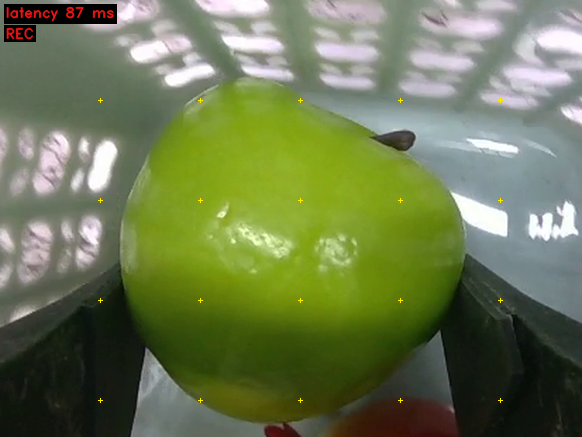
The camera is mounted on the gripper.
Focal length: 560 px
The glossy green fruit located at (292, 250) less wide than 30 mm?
No
